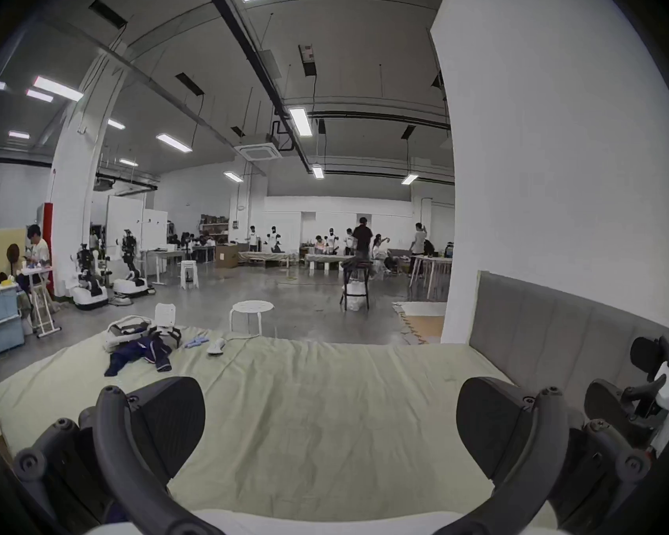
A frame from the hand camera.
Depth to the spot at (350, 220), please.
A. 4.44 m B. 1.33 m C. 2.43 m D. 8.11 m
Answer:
D
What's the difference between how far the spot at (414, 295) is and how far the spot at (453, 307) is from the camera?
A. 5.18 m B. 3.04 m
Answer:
B
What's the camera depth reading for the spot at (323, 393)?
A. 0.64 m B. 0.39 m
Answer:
A
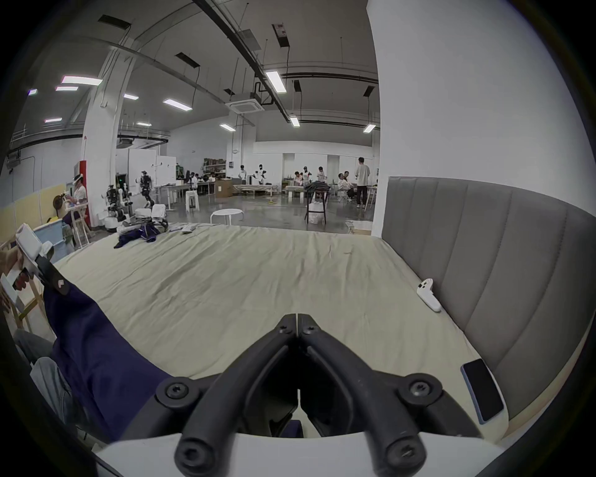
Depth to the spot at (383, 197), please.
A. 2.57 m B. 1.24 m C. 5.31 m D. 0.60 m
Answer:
B
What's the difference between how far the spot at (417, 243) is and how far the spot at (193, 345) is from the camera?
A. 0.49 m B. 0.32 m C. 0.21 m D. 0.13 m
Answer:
B
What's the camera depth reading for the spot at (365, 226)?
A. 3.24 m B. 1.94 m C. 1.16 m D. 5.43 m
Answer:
A
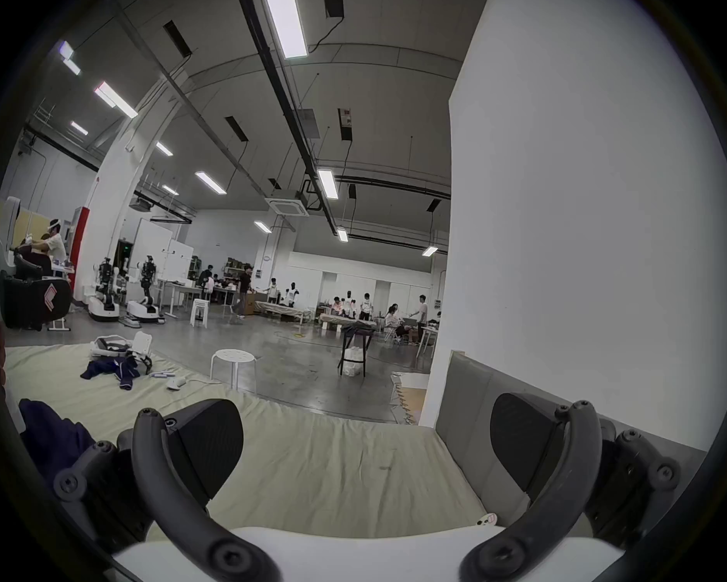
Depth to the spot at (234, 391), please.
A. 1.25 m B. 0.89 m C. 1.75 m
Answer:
B
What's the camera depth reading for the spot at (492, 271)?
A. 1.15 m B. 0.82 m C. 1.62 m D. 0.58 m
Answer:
B
